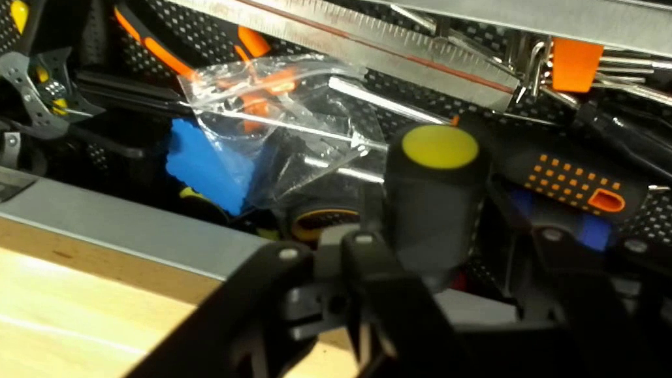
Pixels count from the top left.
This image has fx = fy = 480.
At which pixel can you see the plastic bag, and how far away, in centimetres?
(x=287, y=108), 31 centimeters

